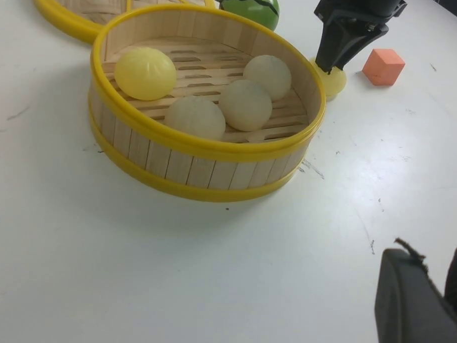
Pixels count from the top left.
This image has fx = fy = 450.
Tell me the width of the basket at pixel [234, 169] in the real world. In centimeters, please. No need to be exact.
Just about 20 centimeters.
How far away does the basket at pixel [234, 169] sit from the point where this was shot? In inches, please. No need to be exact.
15 inches or so.
